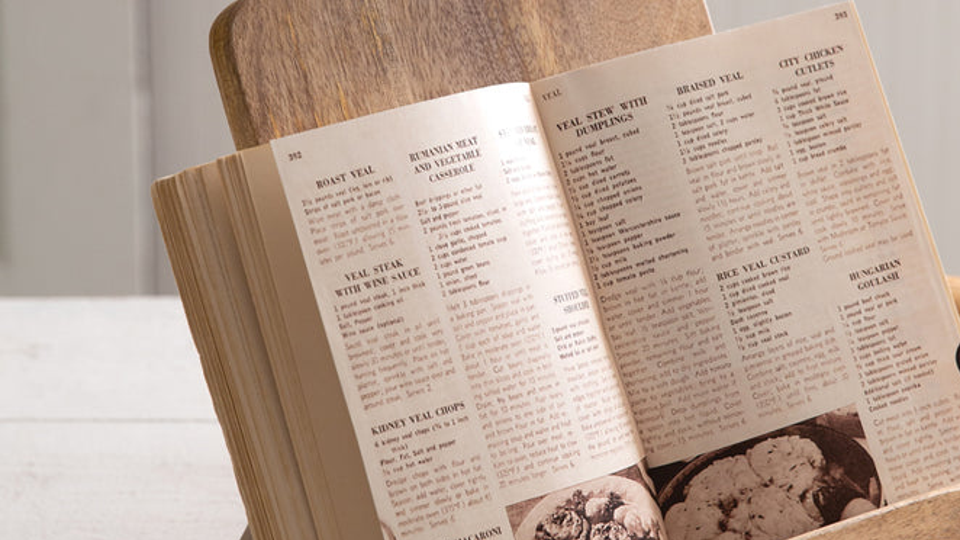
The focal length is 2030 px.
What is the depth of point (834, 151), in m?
0.80
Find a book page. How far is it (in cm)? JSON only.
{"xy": [470, 376], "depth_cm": 72.2}
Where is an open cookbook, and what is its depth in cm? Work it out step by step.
Location: (567, 353)
Edge pixels: (241, 476), (923, 222)
Size in the image = sqrt((923 - 241)**2 + (476 - 222)**2) = 728 px
Physical size ~ 26.6 cm
Depth = focal length * physical size / size in the image = 2030 * 26.6 / 728 = 74.2 cm
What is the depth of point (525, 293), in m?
0.74
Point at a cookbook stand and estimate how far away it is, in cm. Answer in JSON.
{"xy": [490, 38], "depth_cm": 79.8}
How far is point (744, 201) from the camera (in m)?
0.79
